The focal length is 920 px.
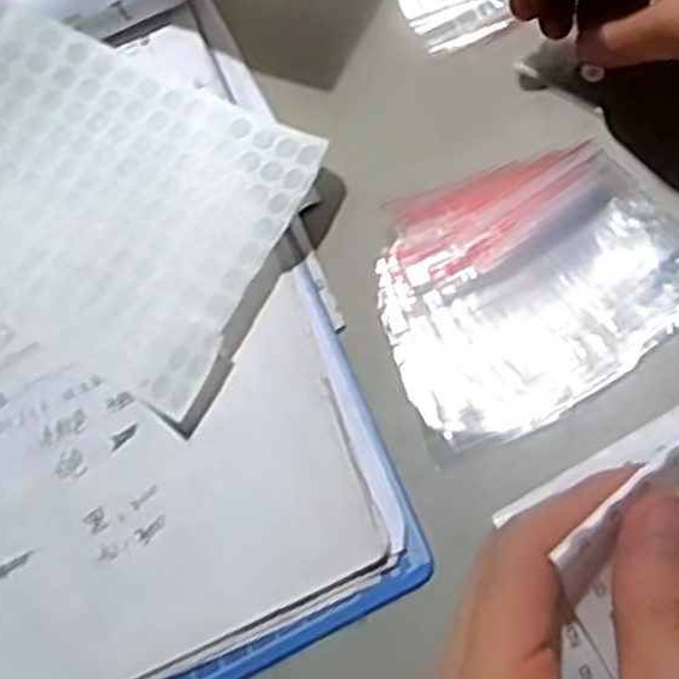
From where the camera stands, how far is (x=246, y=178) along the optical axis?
0.39 m

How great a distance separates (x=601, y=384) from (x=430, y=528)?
0.261ft

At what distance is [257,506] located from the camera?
345 millimetres

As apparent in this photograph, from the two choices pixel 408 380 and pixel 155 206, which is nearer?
pixel 408 380

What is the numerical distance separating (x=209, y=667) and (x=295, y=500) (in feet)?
0.19

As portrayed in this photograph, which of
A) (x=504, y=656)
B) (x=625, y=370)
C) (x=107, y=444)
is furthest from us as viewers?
(x=107, y=444)

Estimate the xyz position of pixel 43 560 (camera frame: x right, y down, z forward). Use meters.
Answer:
(-0.101, 0.075, 0.359)

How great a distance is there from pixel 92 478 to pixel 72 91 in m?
0.17

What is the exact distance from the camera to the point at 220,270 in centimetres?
38.0

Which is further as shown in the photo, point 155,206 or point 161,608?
point 155,206

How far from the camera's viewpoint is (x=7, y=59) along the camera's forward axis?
1.370 ft

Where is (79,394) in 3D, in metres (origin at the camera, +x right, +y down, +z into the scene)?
(-0.096, 0.018, 0.379)

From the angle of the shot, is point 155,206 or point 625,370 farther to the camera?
point 155,206

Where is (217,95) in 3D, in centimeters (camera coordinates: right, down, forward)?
(-5.3, -10.9, 40.8)

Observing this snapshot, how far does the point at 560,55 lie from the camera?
378mm

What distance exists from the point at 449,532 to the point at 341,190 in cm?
14.8

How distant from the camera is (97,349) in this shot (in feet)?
1.26

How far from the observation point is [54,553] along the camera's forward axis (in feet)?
1.18

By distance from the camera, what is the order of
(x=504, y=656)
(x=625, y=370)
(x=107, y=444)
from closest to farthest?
(x=504, y=656)
(x=625, y=370)
(x=107, y=444)

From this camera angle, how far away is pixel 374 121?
15.71 inches

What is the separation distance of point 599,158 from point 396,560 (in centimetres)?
17.1

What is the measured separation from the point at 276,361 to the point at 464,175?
4.17 inches

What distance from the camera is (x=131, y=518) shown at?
355mm
